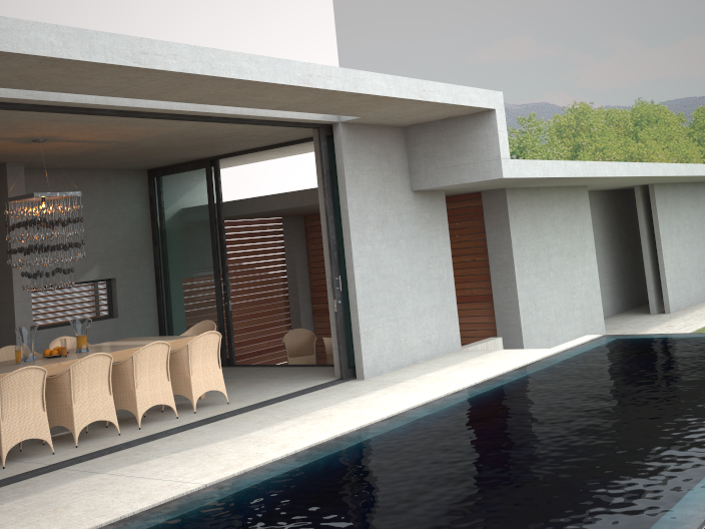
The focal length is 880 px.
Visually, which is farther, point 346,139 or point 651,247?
point 651,247

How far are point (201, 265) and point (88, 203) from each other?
6.49 ft

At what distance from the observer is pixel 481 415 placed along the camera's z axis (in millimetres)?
8465

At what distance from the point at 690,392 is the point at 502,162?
4188 millimetres

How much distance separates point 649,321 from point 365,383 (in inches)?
399

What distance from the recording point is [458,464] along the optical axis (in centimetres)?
684

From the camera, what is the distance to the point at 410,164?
488 inches

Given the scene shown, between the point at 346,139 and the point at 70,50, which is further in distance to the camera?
the point at 346,139

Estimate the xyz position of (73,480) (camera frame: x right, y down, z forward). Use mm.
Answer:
(-2299, 1760, 7825)

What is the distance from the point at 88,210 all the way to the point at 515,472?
375 inches

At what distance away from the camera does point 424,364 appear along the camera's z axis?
12140 mm

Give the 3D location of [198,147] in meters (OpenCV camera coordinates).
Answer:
(-2.18, -1.66, 12.62)

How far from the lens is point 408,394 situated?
394 inches

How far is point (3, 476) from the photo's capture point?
8.18 m

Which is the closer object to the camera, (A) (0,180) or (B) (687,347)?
(B) (687,347)

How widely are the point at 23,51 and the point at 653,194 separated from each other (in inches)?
653

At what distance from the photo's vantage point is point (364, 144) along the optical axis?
38.2 feet

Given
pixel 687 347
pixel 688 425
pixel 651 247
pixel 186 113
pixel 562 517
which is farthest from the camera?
pixel 651 247

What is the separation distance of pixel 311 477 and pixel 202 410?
365cm

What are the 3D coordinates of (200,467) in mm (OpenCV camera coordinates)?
(-1245, 1655, 7727)

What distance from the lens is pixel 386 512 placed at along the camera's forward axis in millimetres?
5891

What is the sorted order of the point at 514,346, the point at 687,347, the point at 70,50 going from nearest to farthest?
the point at 70,50, the point at 687,347, the point at 514,346

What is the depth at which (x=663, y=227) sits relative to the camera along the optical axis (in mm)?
20218
